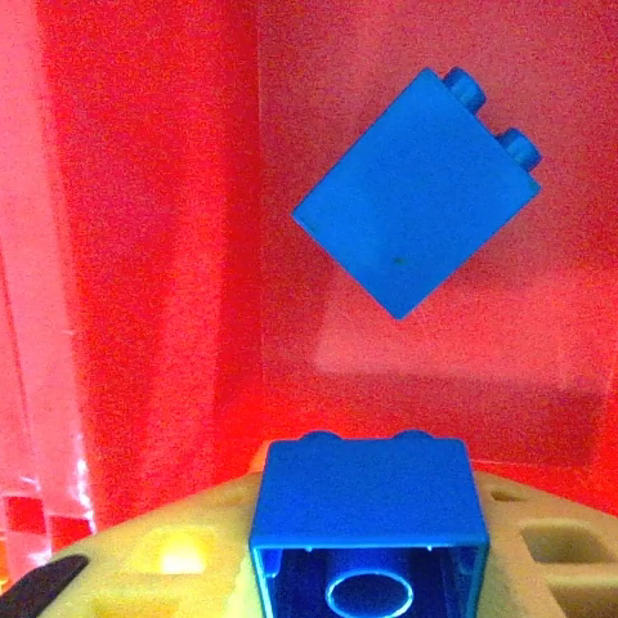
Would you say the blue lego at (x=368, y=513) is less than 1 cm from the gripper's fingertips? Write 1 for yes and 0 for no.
0
